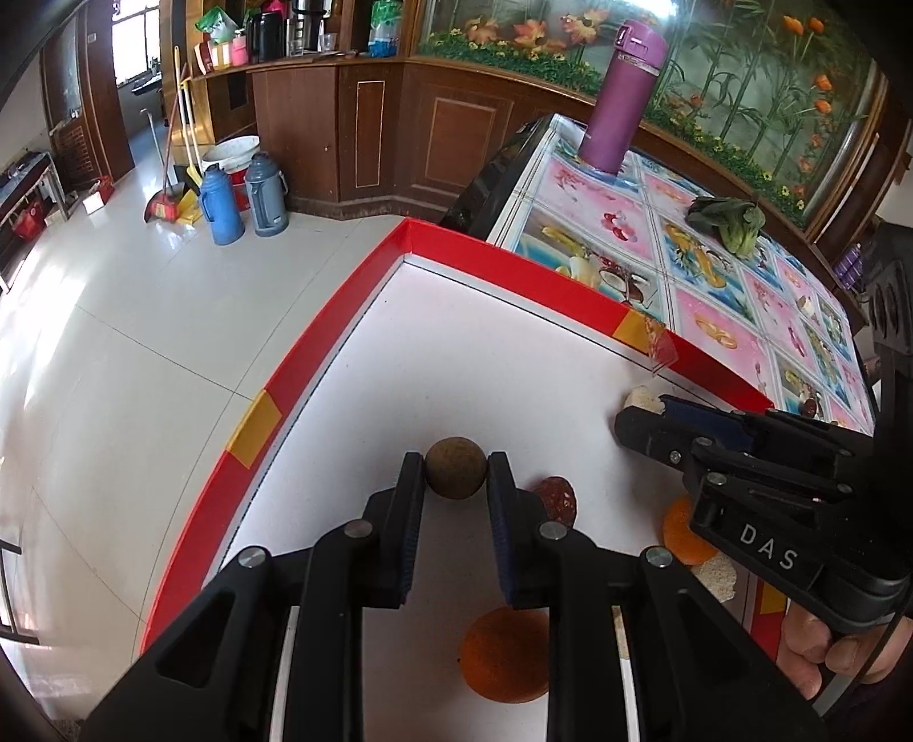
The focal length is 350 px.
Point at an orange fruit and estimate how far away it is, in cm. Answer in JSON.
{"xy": [505, 657], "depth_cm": 7.3}
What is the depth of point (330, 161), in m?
1.142
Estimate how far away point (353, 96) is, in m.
0.929
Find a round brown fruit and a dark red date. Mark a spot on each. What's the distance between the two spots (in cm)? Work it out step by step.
Round brown fruit: at (455, 470), depth ~ 11.2 cm
Dark red date: at (557, 498), depth ~ 11.7 cm
Offset in the image plane ~ 3.9 cm
Depth offset = 11.7 - 11.2 = 0.5 cm
Distance = sqrt(offset in the image plane**2 + depth offset**2) = sqrt(3.9**2 + 0.5**2) = 3.9 cm
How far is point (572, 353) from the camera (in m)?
0.177
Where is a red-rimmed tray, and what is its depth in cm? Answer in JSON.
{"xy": [320, 377], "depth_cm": 14.1}
